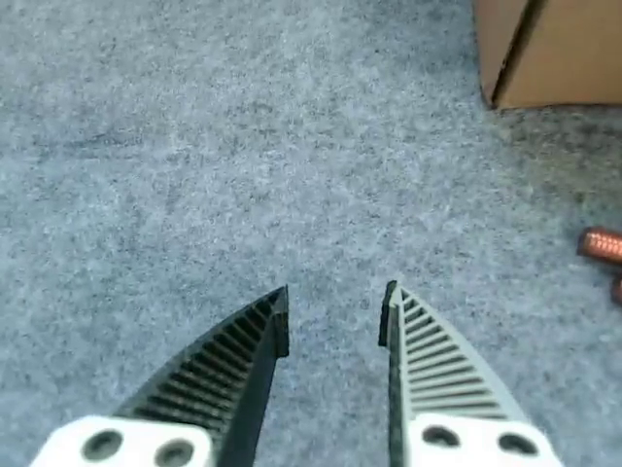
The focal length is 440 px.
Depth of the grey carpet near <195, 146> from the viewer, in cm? 16.9 cm
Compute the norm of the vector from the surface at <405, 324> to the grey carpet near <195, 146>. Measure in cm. 10.7 cm
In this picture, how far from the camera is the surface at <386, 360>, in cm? 13.8 cm
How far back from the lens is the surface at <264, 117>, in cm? 16.9 cm
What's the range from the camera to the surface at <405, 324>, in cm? 10.7 cm
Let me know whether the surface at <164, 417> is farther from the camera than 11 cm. no
